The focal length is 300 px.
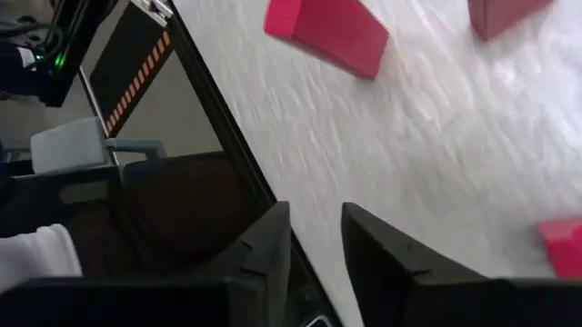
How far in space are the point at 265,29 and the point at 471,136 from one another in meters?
0.119

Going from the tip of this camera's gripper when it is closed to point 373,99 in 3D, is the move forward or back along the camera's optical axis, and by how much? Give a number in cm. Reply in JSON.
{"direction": "forward", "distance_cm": 7.2}

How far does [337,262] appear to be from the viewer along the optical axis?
0.206 meters

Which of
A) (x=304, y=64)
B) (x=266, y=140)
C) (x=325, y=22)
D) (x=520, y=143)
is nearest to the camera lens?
(x=325, y=22)

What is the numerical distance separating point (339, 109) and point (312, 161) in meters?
0.041

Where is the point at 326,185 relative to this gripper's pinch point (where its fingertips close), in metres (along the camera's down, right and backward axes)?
(-0.004, 0.014, -0.096)

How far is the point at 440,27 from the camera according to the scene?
15.8 cm

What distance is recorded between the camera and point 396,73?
0.172 m

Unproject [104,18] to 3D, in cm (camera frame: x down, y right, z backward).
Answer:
(-18.8, -24.1, -37.6)

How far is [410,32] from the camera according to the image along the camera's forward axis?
0.545ft

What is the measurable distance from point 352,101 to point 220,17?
143 millimetres

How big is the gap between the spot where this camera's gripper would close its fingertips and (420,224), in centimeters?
9.3

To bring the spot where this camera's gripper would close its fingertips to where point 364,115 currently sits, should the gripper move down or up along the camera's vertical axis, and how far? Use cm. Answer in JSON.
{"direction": "up", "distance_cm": 4.9}

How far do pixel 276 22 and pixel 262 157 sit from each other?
136 millimetres

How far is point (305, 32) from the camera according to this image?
0.111 metres

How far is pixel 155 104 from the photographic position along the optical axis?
1.433 m

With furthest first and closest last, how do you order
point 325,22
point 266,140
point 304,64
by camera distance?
point 266,140
point 304,64
point 325,22

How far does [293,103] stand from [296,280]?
129 mm

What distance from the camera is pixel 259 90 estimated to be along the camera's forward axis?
23.0 centimetres

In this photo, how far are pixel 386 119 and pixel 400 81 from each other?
0.92 inches

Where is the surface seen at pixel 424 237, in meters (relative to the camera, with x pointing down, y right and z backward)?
(0.043, 0.078, -0.172)

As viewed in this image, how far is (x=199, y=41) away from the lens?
26.5 centimetres

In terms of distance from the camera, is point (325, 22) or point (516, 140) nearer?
point (325, 22)

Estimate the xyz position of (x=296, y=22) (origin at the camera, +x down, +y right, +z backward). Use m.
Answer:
(-0.051, 0.002, -0.105)

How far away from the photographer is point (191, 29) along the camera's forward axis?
0.271m

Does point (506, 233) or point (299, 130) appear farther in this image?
point (299, 130)
